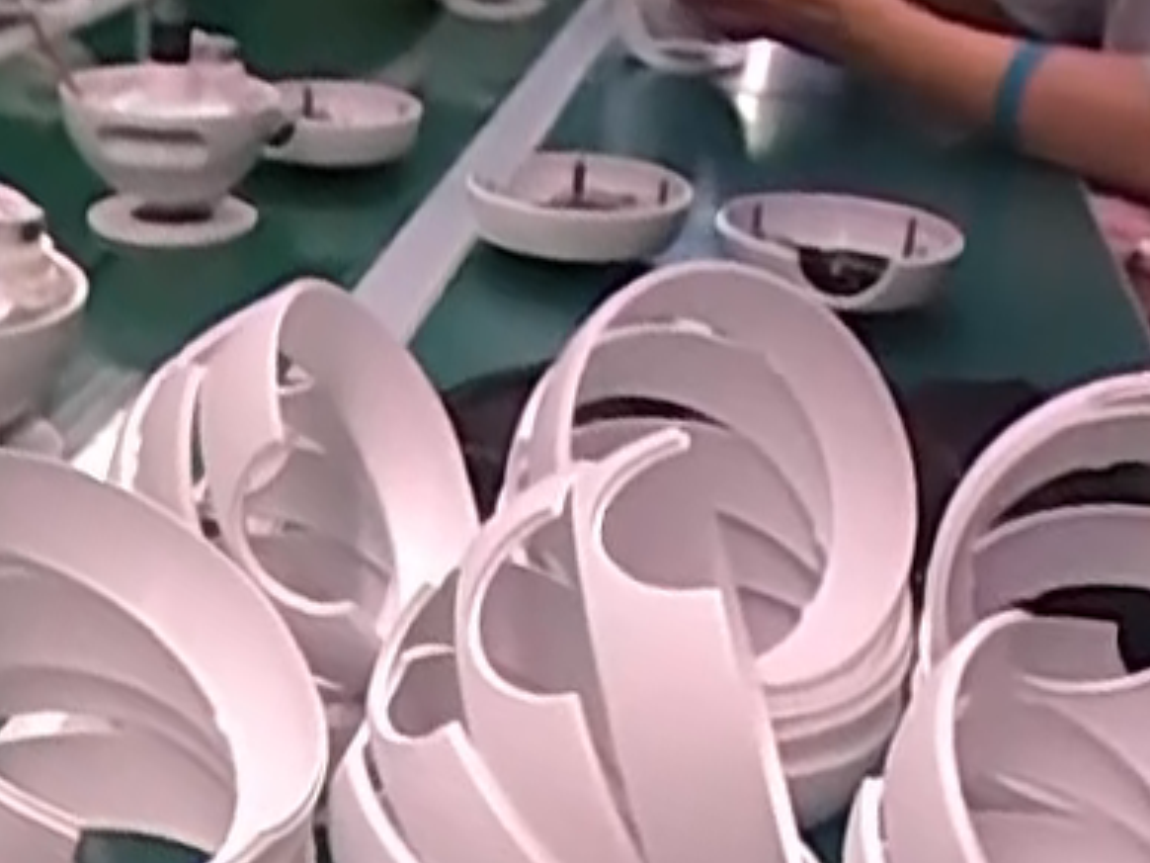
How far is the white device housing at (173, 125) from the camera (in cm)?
103.1
